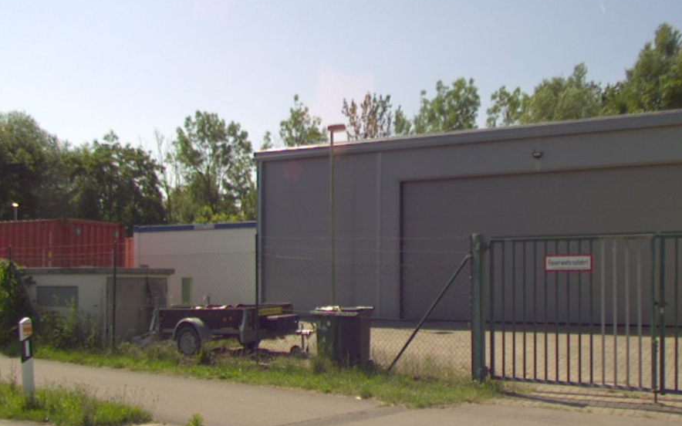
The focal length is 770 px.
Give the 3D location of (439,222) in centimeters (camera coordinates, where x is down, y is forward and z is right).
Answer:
(24, 1888, 241)

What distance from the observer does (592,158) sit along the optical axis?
56.4 ft

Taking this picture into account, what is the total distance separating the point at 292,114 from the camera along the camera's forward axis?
61.7m

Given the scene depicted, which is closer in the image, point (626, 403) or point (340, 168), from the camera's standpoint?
point (626, 403)

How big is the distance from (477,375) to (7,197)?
58046 millimetres

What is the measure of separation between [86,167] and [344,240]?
159ft

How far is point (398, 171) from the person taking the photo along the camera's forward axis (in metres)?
19.4

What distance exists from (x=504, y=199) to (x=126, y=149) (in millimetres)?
53314

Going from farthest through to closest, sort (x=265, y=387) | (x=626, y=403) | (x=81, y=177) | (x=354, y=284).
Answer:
1. (x=81, y=177)
2. (x=354, y=284)
3. (x=265, y=387)
4. (x=626, y=403)

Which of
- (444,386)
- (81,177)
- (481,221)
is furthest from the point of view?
(81,177)

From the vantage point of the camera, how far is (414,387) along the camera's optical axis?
31.6ft

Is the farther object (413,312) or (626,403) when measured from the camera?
(413,312)

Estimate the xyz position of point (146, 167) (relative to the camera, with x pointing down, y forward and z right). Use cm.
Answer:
(-351, 6163, -1550)

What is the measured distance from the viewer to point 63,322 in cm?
1505

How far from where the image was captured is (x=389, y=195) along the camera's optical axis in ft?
63.6

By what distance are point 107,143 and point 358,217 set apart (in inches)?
2004

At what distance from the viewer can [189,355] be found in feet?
43.0

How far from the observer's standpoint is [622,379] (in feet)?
34.2

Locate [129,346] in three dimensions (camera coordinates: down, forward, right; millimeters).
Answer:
(2486, 14637, -4076)

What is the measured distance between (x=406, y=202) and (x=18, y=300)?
9.27m

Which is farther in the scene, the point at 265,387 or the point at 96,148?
the point at 96,148

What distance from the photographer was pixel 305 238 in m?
20.4

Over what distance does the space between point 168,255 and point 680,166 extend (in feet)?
51.9
